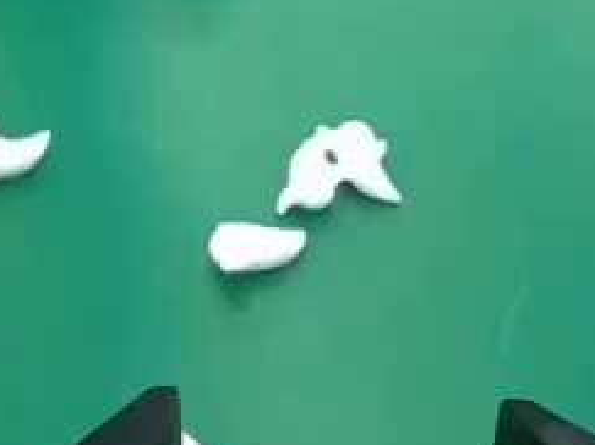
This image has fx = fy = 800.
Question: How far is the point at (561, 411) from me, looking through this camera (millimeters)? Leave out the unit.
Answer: 223

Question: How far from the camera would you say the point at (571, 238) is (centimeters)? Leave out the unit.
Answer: 26.8

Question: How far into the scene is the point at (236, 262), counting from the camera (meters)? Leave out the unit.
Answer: 0.247

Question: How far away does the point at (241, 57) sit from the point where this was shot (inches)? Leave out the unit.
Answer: 12.8

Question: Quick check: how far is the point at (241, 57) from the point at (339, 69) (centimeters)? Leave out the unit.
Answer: 4.0

